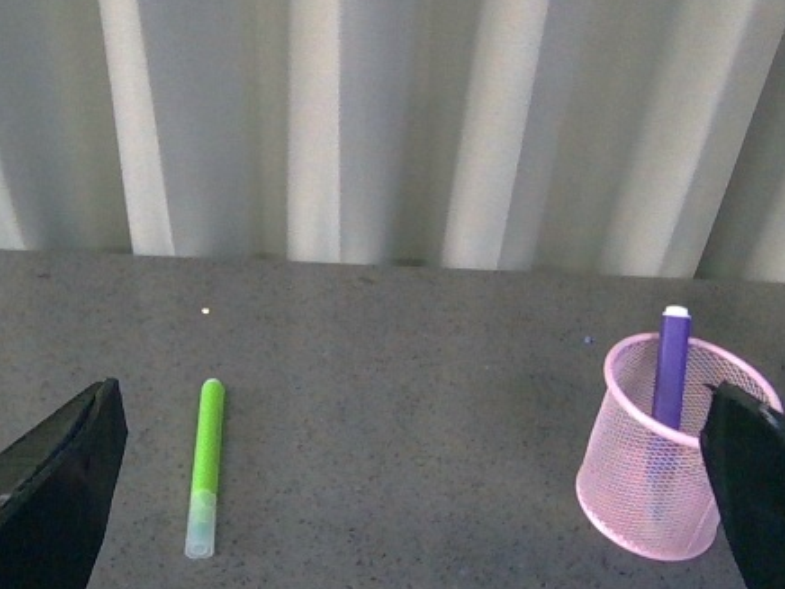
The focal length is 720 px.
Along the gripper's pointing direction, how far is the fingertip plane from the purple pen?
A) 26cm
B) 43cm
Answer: A
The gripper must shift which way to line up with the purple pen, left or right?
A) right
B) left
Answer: A
